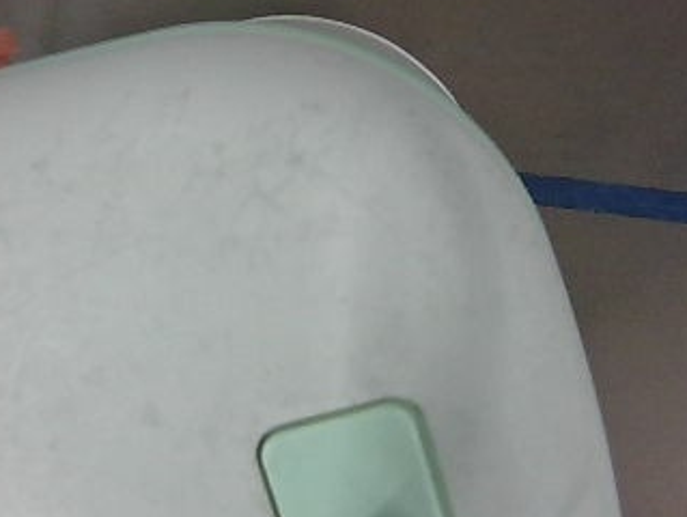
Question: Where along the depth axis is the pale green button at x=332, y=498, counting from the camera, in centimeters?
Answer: It's roughly 15.1 cm from the lens.

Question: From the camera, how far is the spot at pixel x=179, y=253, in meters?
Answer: About 0.143 m.

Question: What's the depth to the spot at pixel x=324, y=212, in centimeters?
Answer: The depth is 14.2 cm.

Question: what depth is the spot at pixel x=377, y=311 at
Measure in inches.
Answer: Its depth is about 5.7 in.

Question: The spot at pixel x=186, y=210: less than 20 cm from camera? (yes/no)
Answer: Yes.

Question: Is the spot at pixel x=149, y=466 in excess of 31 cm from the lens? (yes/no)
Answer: No.

